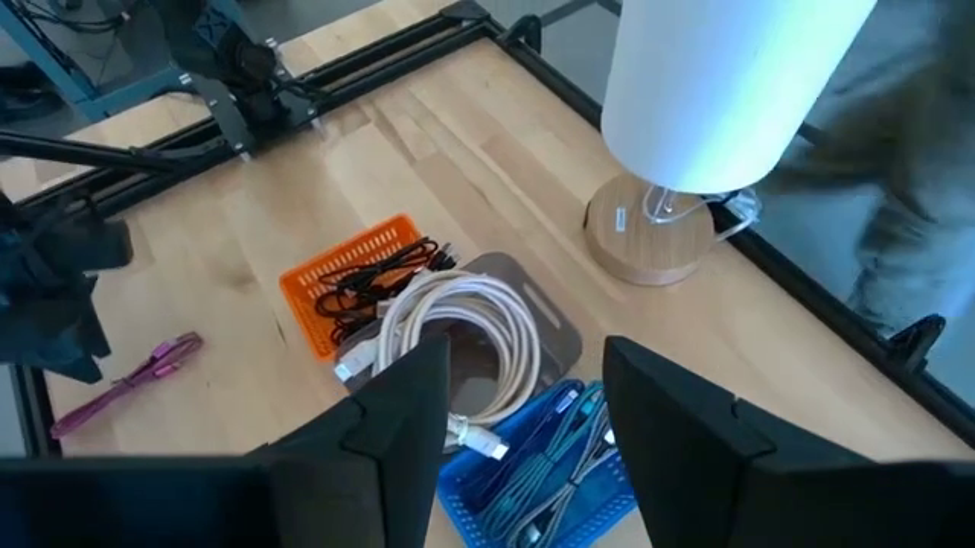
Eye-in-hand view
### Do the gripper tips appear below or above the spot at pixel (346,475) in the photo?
above

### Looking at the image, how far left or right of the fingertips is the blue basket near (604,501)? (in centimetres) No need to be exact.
right by 9

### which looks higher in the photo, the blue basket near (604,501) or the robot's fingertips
the robot's fingertips

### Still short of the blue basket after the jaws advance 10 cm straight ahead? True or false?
true

